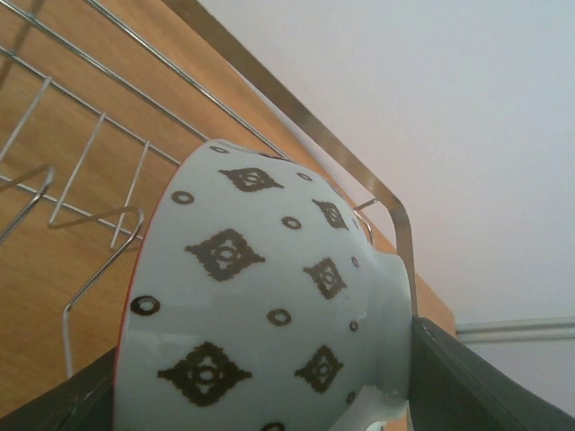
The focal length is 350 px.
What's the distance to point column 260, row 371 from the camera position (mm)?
Point column 260, row 371 sits about 66mm away.
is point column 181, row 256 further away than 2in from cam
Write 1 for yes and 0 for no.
1
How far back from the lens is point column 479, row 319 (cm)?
I'd say 65cm.
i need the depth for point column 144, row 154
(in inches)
Point column 144, row 154 sits about 10in away.
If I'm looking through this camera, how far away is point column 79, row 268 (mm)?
199mm.
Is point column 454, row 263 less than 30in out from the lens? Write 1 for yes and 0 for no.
1
